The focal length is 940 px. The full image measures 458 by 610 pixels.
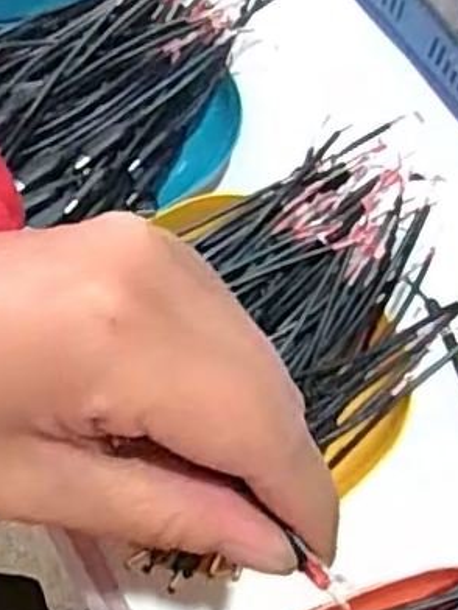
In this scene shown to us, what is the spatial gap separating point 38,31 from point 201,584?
24.8cm

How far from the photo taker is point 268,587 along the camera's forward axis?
374mm

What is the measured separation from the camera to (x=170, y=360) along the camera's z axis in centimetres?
18.3

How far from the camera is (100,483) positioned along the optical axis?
20.4 centimetres

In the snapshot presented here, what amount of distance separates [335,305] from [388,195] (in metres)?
0.051

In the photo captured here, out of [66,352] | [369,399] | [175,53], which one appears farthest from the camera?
[175,53]

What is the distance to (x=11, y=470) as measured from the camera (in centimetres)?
20.0

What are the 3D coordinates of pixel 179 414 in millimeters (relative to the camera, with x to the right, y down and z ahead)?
(-9, 21, 184)

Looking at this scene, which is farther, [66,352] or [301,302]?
[301,302]

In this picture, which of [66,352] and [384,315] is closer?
[66,352]

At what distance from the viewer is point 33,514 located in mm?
206

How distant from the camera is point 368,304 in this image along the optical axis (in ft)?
1.248

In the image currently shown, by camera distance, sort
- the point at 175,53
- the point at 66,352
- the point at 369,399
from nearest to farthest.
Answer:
the point at 66,352 → the point at 369,399 → the point at 175,53

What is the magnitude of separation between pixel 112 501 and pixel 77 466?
11 mm

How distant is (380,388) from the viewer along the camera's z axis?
1.225 feet

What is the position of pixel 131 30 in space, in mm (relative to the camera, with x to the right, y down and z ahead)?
(-44, -124, 419)

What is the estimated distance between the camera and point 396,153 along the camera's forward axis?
0.390m

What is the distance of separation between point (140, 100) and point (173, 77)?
0.018 meters

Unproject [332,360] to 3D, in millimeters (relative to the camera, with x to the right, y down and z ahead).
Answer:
(41, 22, 374)

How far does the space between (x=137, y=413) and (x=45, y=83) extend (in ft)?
0.873

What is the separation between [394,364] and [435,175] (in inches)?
3.39

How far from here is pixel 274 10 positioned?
0.456 metres

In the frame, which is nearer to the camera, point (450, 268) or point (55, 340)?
point (55, 340)
